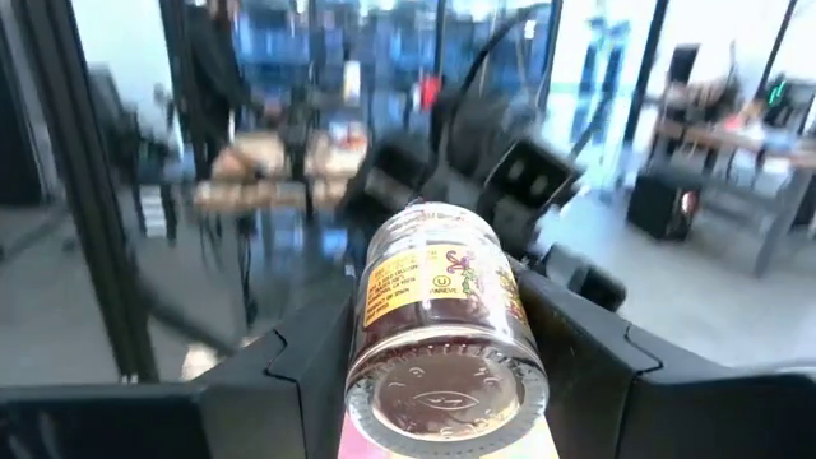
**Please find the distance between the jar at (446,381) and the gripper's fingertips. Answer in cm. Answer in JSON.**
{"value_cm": 3.1}

